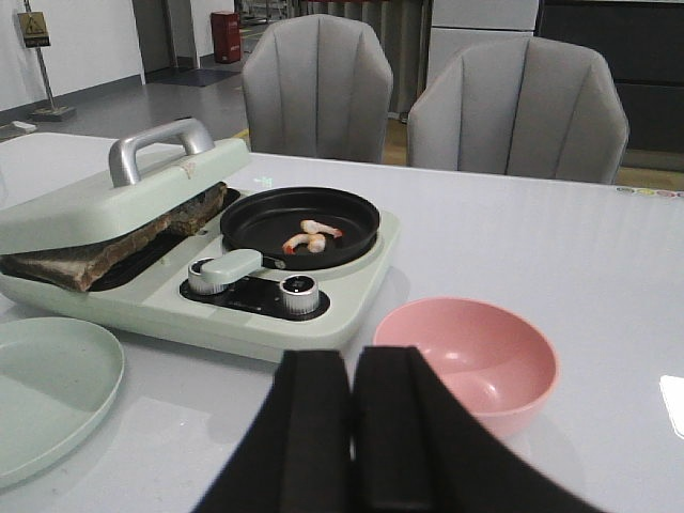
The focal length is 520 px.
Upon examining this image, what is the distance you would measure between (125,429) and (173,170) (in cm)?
22.7

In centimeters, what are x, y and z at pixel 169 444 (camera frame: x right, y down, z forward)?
(-12.2, 14.4, 38.1)

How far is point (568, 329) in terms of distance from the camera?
504 mm

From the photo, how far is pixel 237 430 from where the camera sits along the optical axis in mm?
393

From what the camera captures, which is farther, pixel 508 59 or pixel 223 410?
pixel 508 59

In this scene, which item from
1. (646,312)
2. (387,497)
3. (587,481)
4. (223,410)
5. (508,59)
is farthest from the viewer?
(508,59)

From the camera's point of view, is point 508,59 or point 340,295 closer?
point 340,295

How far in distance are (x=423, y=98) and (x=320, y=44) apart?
2.118ft

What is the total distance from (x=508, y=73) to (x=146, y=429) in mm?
1156

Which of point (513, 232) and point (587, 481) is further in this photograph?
point (513, 232)

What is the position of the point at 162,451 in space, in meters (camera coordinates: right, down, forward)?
(-0.125, 0.147, 0.375)

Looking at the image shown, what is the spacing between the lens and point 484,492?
0.221ft

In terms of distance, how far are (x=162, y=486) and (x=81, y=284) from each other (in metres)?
0.182

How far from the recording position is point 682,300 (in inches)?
21.52

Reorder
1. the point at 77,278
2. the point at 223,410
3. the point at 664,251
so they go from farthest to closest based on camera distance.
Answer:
the point at 664,251
the point at 77,278
the point at 223,410

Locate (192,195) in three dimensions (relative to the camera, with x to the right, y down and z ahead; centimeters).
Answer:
(-14.1, -4.7, 50.8)

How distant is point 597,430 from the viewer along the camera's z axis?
39.4cm

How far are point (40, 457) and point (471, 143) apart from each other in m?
1.152

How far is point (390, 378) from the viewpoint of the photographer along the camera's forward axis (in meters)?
0.101

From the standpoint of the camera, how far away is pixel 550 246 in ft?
2.151

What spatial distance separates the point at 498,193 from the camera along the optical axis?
802mm

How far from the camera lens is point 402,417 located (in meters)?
0.090

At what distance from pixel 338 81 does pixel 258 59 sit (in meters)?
0.267
